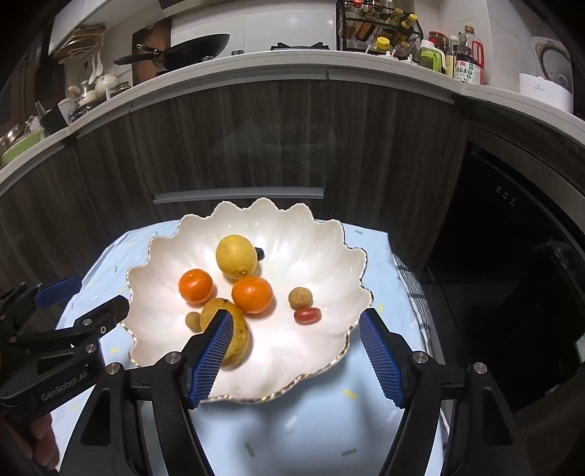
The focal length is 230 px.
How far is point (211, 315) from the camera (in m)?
0.21
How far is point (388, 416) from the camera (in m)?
0.16
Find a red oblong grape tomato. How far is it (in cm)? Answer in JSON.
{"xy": [305, 316], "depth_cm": 24.1}
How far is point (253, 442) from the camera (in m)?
0.15
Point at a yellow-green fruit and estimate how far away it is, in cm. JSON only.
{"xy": [236, 256], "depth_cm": 26.6}
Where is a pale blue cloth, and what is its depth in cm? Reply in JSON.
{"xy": [333, 425], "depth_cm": 16.2}
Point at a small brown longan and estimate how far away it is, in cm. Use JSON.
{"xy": [299, 298], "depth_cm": 25.2}
